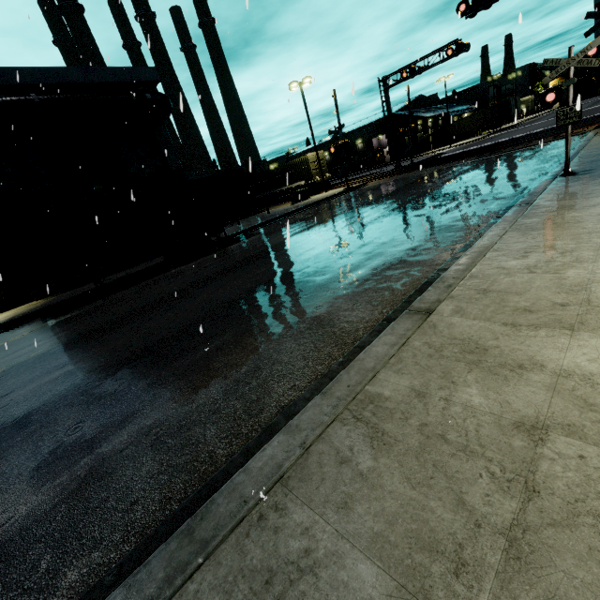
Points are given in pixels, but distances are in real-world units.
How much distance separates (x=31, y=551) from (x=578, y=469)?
4.02 m

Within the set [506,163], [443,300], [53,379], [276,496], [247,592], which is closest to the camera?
[247,592]

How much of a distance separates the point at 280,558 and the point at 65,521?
2.27m

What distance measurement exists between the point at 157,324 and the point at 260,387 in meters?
4.59

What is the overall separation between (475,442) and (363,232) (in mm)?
8541

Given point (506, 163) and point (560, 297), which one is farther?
point (506, 163)

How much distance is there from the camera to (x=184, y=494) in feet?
8.42

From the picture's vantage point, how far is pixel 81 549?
237cm

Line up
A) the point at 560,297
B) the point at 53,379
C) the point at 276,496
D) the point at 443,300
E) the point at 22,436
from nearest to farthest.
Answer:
1. the point at 276,496
2. the point at 560,297
3. the point at 443,300
4. the point at 22,436
5. the point at 53,379

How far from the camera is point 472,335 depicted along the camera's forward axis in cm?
298

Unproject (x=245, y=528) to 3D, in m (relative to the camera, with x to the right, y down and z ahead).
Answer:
(-0.34, 1.43, 1.89)

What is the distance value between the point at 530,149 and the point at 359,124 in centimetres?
5481

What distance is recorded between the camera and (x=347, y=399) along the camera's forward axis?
2627 mm

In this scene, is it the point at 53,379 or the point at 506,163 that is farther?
the point at 506,163

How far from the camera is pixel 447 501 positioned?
1.70 m

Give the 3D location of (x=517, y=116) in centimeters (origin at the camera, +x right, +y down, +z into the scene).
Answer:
(5799, -4876, 7981)

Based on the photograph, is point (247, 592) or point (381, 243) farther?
point (381, 243)

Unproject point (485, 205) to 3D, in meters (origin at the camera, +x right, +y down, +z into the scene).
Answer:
(5.28, -2.69, 8.55)

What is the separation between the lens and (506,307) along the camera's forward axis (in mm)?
3260

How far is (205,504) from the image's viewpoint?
2086 millimetres

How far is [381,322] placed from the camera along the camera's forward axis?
4.10 meters

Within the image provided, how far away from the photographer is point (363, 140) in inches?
2357

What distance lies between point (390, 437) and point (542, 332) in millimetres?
1791
